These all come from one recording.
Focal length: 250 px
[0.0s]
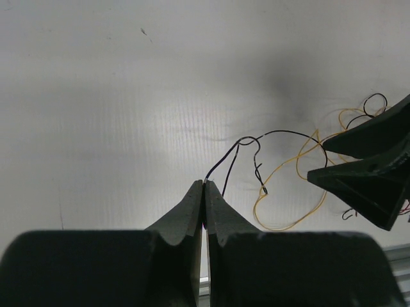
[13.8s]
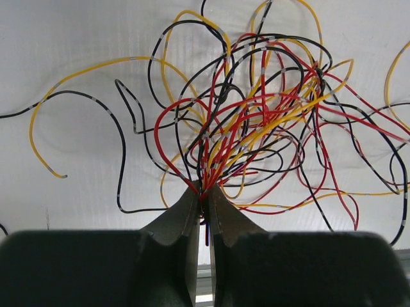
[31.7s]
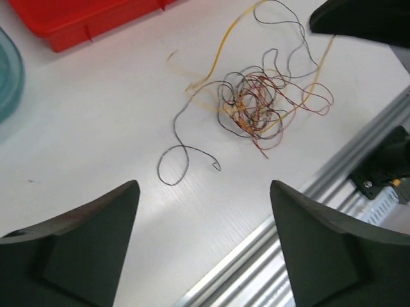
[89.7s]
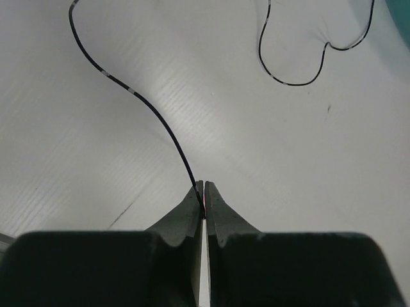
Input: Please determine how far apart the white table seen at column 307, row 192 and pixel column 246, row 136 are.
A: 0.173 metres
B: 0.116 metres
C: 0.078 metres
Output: B
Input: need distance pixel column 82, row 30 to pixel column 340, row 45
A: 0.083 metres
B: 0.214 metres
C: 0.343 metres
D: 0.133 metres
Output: B
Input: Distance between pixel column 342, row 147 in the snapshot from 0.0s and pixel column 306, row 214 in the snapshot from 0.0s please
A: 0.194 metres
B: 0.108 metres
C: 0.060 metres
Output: B
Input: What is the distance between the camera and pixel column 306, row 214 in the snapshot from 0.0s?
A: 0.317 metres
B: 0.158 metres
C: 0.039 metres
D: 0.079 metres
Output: A
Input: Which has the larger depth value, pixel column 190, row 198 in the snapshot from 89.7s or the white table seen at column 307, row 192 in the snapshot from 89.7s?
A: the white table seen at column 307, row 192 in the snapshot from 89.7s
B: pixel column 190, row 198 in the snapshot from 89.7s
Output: A
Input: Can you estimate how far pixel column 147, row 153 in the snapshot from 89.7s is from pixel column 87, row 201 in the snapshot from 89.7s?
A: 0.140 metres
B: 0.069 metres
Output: B
